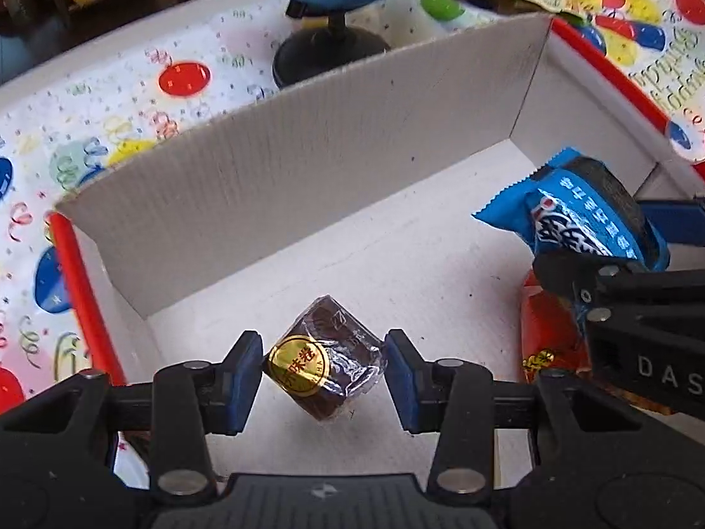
toward the brown wrapped cake, the camera-relative depth direction for the white box at column 341, row 161: closer
The vertical direction in the picture that takes the brown wrapped cake to the white box at column 341, row 161 is up.
